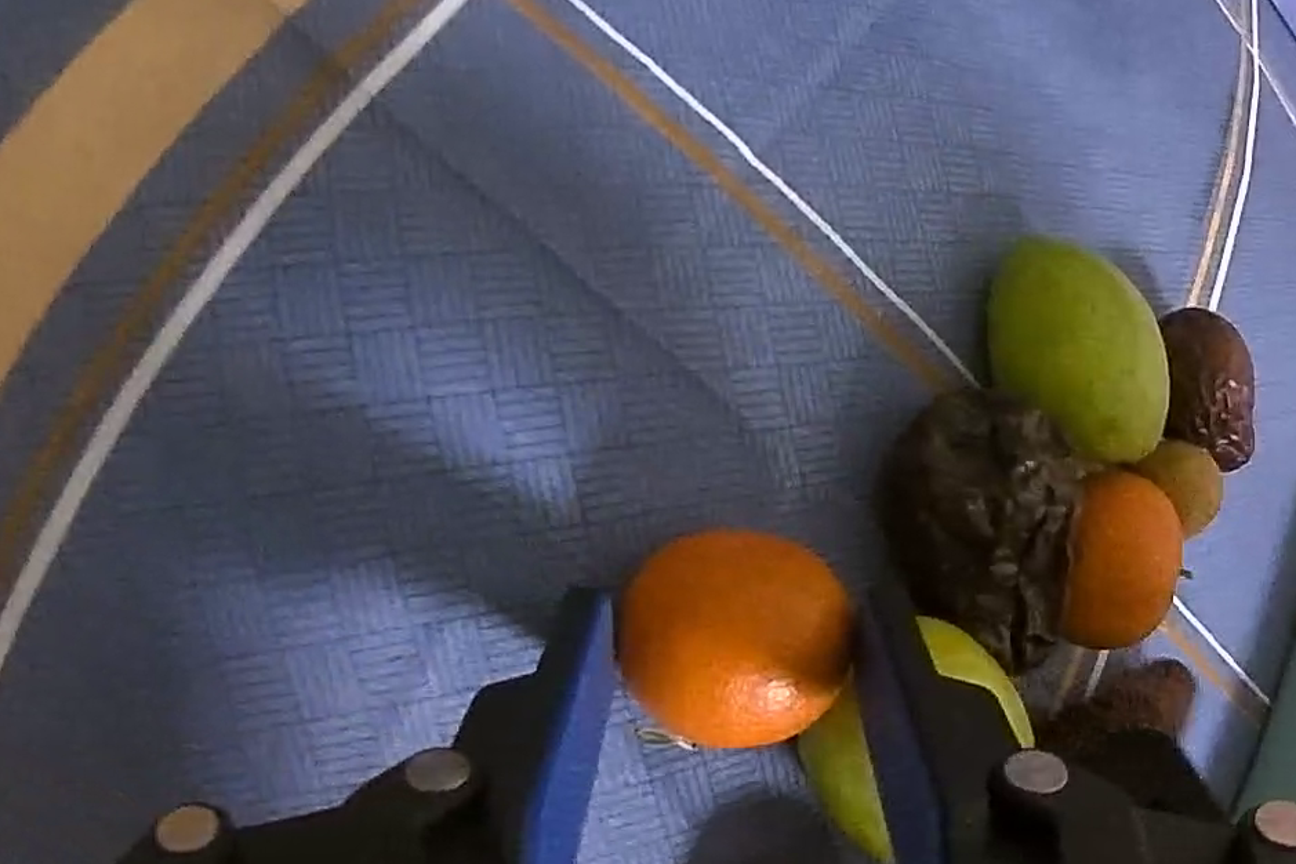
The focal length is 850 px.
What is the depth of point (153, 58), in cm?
10.7
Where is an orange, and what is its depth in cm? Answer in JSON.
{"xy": [728, 623], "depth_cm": 10.9}
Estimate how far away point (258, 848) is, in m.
0.063
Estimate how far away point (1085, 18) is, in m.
0.218
